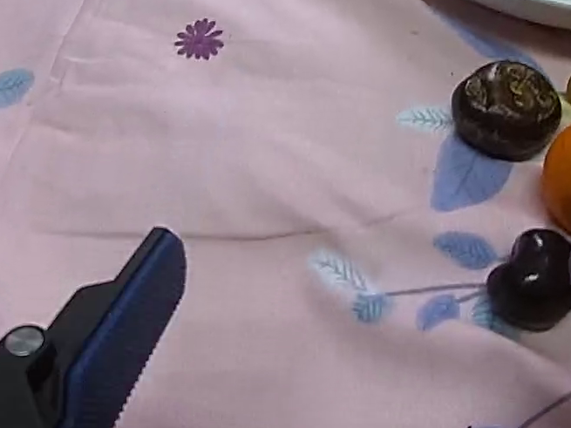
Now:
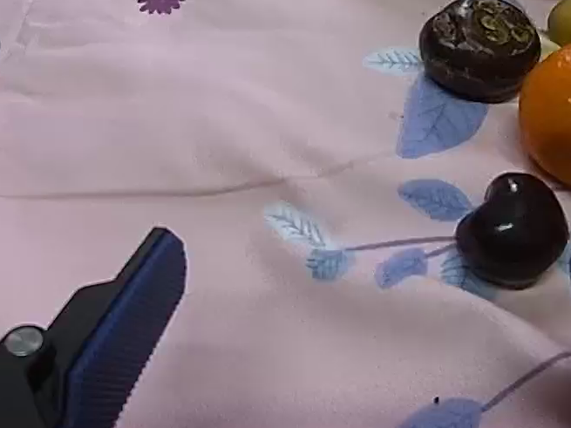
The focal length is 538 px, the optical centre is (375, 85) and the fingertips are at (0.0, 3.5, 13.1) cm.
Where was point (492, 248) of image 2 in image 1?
[519, 295]
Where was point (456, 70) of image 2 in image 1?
[486, 131]
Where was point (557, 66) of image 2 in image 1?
out of view
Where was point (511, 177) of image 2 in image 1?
[536, 233]
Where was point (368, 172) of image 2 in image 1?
[406, 224]
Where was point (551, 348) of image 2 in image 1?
out of view
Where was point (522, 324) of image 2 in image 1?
[544, 362]
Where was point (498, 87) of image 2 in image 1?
[522, 148]
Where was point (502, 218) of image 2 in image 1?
[530, 270]
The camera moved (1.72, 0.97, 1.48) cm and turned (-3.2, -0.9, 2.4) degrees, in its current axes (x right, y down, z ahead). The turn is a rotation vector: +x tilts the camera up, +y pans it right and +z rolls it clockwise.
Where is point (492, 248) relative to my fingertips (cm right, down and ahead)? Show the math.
Match in image 1: (519, 295)
Lens distortion: too large to triangulate
Depth by eye ≈ 13.8 cm
Right of the camera ≈ 3.2 cm
Down from the camera ≈ 4.4 cm
From the fingertips = (right, down, depth) - fingertips = (3.2, 4.4, 13.8) - (0.0, 3.5, 13.1) = (3.2, 0.9, 0.7) cm
If I closed now, would that point be between the fingertips? maybe
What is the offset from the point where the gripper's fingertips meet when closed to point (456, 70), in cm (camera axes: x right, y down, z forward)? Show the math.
Match in image 1: (486, 131)
Lens distortion: small
Corrected for the turn = (486, 131) rotated by (3.2, 0.9, -2.4) degrees = (496, 96)
Parallax in x = 496 - 456 = 40 px
Pixels from centre = 496 - 375 = 121 px
Depth = (focal length * move right - pixels from centre * move ahead) / parallax = (538 * 1.72 - 121 * 1.48) / 40 = (925.36 - 179.08) / 40 = 746.28 / 40 = 18.7 cm
Right of the camera = (x - centre x) * depth / focal length = (456 - 375) * 18.7 / 538 = 2.8 cm
Down from the camera = (y - centre y) * depth / focal length = (70 - 85) * 18.7 / 538 = -0.5 cm
From the fingertips = (right, down, depth) - fingertips = (2.8, -0.5, 18.7) - (0.0, 3.5, 13.1) = (2.8, -4.0, 5.6) cm
If I closed now, would that point be between the fingertips? no
